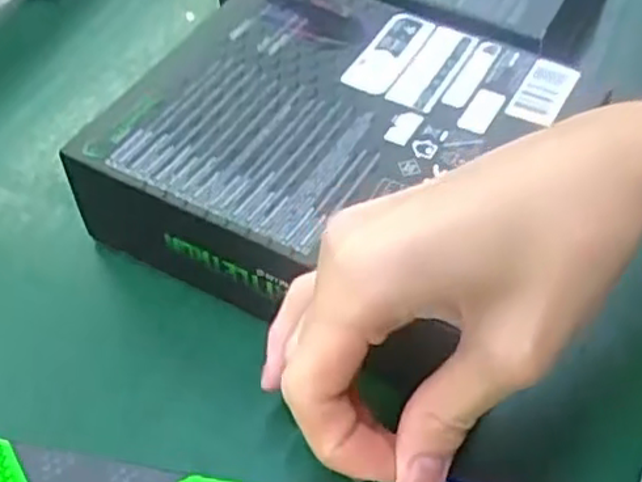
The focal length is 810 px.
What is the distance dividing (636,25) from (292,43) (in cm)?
25.6

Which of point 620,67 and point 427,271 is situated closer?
point 427,271

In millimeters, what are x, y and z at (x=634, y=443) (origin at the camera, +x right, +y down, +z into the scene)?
(130, 84, 329)

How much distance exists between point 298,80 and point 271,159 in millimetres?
43

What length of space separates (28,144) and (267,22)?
0.436 feet

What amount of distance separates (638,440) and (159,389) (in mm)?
199

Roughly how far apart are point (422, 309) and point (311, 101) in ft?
0.508

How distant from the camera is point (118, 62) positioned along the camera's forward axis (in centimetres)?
44.1

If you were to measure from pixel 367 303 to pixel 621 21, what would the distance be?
1.165 feet

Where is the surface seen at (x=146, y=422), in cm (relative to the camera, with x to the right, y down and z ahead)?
(-6.9, 7.2, 32.4)

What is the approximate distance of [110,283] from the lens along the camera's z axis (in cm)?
35.6

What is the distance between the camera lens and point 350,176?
325 millimetres

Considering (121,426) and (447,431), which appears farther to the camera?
(121,426)

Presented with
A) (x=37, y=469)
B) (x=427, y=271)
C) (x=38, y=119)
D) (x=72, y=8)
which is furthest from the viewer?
(x=72, y=8)

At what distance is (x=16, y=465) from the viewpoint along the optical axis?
0.801 feet

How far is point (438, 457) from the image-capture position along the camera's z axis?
0.237 m

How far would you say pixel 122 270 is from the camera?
35.8 cm

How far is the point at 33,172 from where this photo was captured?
395 mm

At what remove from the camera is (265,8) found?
1.242 ft

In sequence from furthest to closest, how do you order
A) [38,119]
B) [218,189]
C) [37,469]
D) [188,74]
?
1. [38,119]
2. [188,74]
3. [218,189]
4. [37,469]

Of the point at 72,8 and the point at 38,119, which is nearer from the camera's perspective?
the point at 38,119

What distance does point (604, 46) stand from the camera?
47.2 cm

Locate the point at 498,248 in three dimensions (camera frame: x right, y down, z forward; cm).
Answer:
(4.7, 0.2, 21.5)
